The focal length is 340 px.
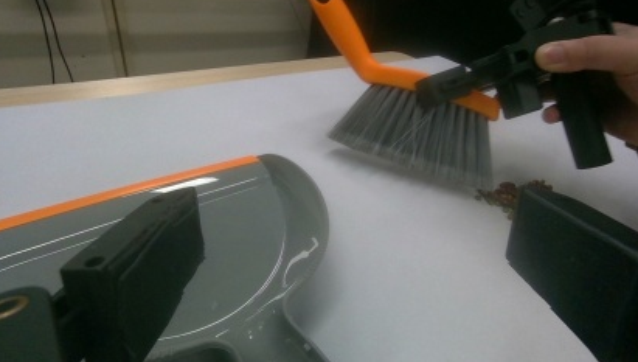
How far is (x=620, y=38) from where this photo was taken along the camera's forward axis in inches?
8.66

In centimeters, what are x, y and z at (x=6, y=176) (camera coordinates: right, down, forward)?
(-21.1, -0.3, 22.8)

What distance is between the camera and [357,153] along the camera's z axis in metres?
0.320

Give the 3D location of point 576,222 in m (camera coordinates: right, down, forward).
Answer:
(0.054, 0.009, 0.069)

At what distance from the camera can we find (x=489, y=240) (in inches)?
9.75

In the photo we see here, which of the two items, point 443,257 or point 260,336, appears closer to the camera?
point 260,336

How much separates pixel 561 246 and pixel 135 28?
59.92 inches

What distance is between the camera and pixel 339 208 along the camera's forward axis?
251mm

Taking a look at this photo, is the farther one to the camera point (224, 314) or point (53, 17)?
point (53, 17)

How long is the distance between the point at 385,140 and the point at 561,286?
0.216 meters

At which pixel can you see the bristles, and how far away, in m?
(426, 139), 0.275 m

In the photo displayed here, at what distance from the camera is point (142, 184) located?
23.6 centimetres

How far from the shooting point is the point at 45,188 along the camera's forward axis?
223 millimetres

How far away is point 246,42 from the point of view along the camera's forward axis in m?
1.555

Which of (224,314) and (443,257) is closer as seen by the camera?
(224,314)

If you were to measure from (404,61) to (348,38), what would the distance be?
37.7cm

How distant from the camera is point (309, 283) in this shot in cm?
19.5

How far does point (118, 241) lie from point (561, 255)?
0.092 m

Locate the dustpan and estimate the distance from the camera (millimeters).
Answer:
(225, 249), 203 millimeters
